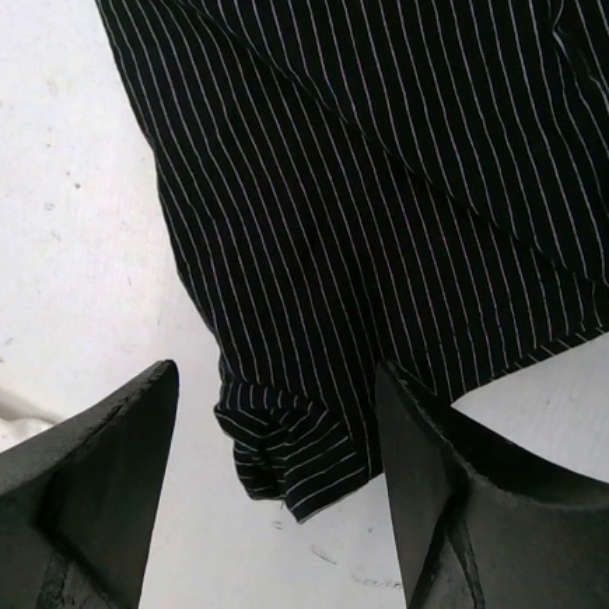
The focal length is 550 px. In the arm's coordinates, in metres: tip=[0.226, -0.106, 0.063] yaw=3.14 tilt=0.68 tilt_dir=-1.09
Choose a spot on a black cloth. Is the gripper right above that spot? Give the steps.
Black cloth: pixel (454, 157)
Where the gripper would land: (317, 329)
Error right in the picture ≈ 0.039 m
Error up in the picture ≈ 0.055 m
Picture right, in the arm's axes = (cos(yaw), sin(yaw)) = (cos(3.14), sin(3.14)) = (-1.000, 0.002)
Picture up, in the arm's axes = (-sin(yaw), cos(yaw)) = (-0.002, -1.000)
Move = error right * picture right + error up * picture up = 0.039 * (-1.000, 0.002) + 0.055 * (-0.002, -1.000) = (-0.039, -0.055) m
New position = tip + move = (0.226, -0.106) + (-0.039, -0.055) = (0.187, -0.161) m
Distance to move = sqrt((-0.039)^2 + (-0.055)^2) = 0.067 m
Lined up (within 0.02 m)? 0.067 >= 0.02, so no
